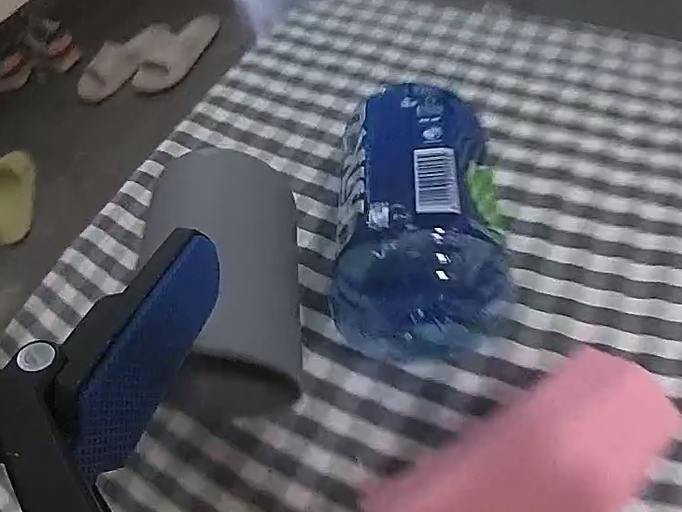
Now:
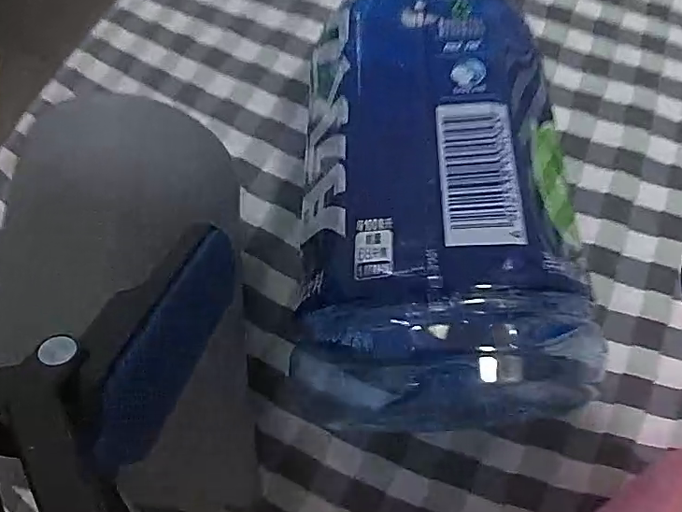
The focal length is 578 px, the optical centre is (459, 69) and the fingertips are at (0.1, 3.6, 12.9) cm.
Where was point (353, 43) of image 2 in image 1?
[368, 119]
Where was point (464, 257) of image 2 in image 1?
[426, 217]
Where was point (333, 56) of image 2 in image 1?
[356, 130]
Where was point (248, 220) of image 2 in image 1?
[300, 245]
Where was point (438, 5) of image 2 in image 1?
[416, 97]
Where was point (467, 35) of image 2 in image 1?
[433, 114]
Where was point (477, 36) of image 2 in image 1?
[438, 115]
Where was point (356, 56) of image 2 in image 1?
[369, 126]
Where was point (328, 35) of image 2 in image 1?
[351, 123]
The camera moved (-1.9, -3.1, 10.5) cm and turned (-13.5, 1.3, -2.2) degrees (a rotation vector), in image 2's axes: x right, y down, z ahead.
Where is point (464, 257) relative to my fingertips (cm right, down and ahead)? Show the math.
In image 1: (426, 217)
Lens distortion: small
With the camera's turn undone = (426, 217) rotated by (13.5, -1.3, 2.2) degrees = (411, 76)
Parallax in y = 76 - 257 = -181 px
Pixels from centre = 76 - 69 = 7 px
Depth = (focal length * move down - pixels from centre * move ahead) / parallax = (578 * (-3.1) - 7 * 10.5) / (-181) = (-1791.8 - 73.5) / (-181) = -1865.3 / (-181) = 10.3 cm
Right of the camera: about 0.1 cm
Down from the camera: about 3.5 cm
From the fingertips = (right, down, depth) - fingertips = (0.1, 3.5, 10.3) - (0.1, 3.6, 12.9) = (0.0, -0.1, -2.6) cm
Would closing now pinch that exact spot? yes
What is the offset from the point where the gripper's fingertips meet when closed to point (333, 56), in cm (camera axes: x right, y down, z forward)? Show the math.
In image 1: (356, 130)
Lens distortion: small
With the camera's turn undone = (356, 130) rotated by (13.5, -1.3, 2.2) degrees = (342, -11)
Parallax in y = -11 - 56 = -67 px
Pixels from centre = -11 - 69 = -80 px
Depth = (focal length * move down - pixels from centre * move ahead) / parallax = (578 * (-3.1) - (-80) * 10.5) / (-67) = (-1791.8 - (-840)) / (-67) = -951.8 / (-67) = 14.2 cm
Right of the camera = (x - centre x) * depth / focal length = (333 - 459) * 14.2 / 578 = -3.1 cm
Down from the camera = (y - centre y) * depth / focal length = (56 - 69) * 14.2 / 578 = -0.3 cm
From the fingertips = (right, down, depth) - fingertips = (-3.1, -0.3, 14.2) - (0.1, 3.6, 12.9) = (-3.2, -3.9, 1.3) cm
Would closing now pinch that exact spot? no
